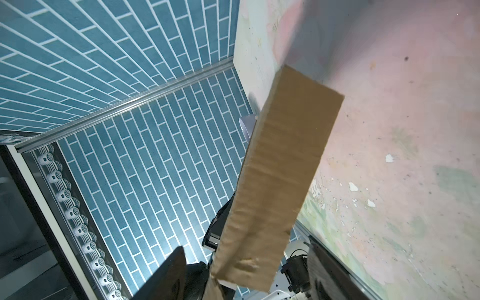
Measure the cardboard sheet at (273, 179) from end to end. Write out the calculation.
Physical size ~ 15.5 cm
Opposite edges: (234, 283), (311, 80)
Apparent size = sqrt((311 - 234)**2 + (283 - 80)**2) = 217 px
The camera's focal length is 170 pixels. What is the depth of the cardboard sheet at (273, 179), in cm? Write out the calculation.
Depth = focal length * physical size / apparent size = 170 * 15.5 / 217 = 12.1 cm
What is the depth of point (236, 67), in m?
0.708
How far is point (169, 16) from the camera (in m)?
0.436
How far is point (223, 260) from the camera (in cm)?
13.4
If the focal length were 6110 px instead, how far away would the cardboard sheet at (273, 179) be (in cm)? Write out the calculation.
Depth = focal length * physical size / apparent size = 6110 * 15.5 / 217 = 436.4 cm
